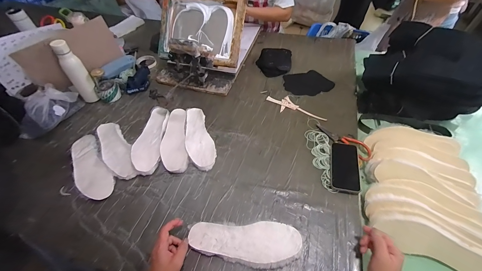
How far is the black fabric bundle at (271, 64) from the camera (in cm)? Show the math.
Edges: (255, 62), (291, 62)
True size parallel to the image plane ~ 16.5 cm
Size in the image = 291 - 255 = 36 px
Focal length ~ 210 px
Distance from the camera = focal length * true size / size in the image = 210 * 16.5 / 36 = 96.2 cm
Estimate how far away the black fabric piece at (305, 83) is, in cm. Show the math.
Edges: (285, 89), (331, 80)
True size parallel to the image plane ~ 20.2 cm
Size in the image = sqrt((331 - 285)**2 + (89 - 80)**2) = 47 px
Distance from the camera = focal length * true size / size in the image = 210 * 20.2 / 47 = 90.3 cm
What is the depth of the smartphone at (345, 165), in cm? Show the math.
Edges: (344, 143), (345, 192)
True size parallel to the image plane ~ 14.1 cm
Size in the image = sqrt((345 - 344)**2 + (192 - 143)**2) = 49 px
Distance from the camera = focal length * true size / size in the image = 210 * 14.1 / 49 = 60.4 cm
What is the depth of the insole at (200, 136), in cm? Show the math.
Edges: (187, 109), (208, 170)
True size parallel to the image plane ~ 22.5 cm
Size in the image = sqrt((208 - 187)**2 + (170 - 109)**2) = 65 px
Distance from the camera = focal length * true size / size in the image = 210 * 22.5 / 65 = 72.7 cm
